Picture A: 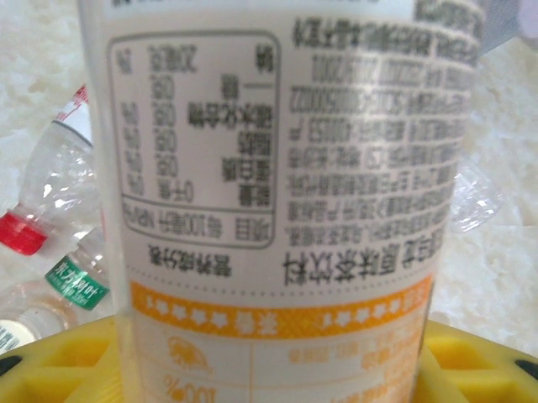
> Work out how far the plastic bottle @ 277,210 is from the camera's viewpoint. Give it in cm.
about 4.5cm
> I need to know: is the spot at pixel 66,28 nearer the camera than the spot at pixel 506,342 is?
yes
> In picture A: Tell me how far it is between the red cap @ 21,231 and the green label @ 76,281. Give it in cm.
about 5.2cm
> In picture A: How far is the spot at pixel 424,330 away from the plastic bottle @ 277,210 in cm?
about 4.1cm
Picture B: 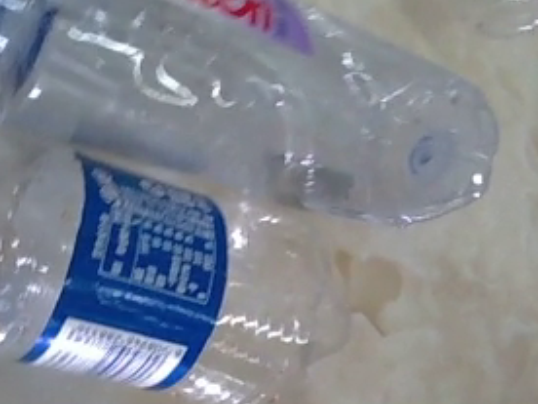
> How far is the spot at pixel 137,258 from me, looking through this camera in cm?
about 17.8cm
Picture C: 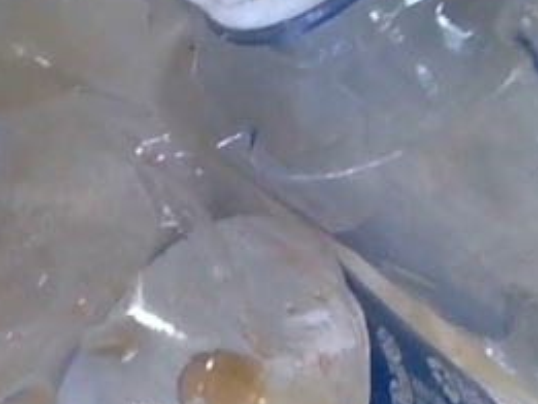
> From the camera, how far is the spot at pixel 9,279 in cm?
about 7.9cm
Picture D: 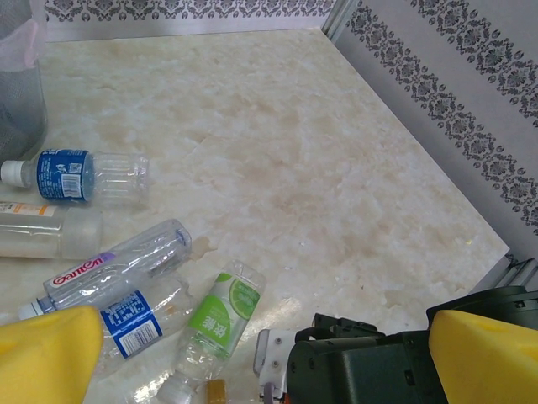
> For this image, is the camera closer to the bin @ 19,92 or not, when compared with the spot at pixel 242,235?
yes
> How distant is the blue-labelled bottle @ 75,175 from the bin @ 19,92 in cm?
about 10.1cm
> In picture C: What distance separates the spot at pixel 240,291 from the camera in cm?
about 9.0cm
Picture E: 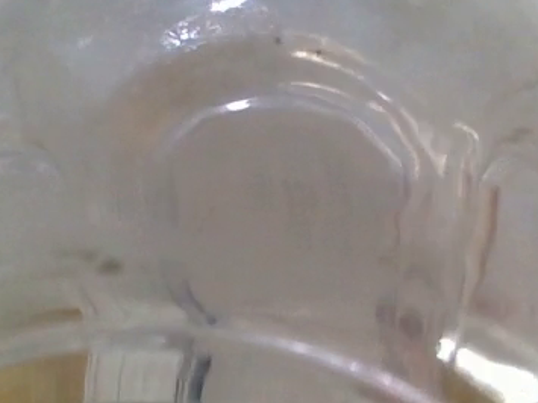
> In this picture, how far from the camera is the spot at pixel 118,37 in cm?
about 16.7cm
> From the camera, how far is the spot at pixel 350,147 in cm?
about 18.4cm
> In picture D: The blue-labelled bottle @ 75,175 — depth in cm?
about 37.6cm
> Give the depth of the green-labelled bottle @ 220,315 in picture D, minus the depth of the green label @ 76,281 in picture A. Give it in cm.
13.6cm
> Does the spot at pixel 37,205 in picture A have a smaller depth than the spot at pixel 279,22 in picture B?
no
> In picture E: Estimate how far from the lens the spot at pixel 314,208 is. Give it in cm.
about 18.7cm
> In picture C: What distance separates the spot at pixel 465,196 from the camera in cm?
about 10.4cm
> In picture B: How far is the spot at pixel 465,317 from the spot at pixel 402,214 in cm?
about 10.4cm
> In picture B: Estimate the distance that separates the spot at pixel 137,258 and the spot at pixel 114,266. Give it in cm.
about 0.7cm
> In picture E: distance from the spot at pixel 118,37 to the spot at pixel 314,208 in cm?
about 7.8cm
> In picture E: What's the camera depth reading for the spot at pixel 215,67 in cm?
about 17.1cm
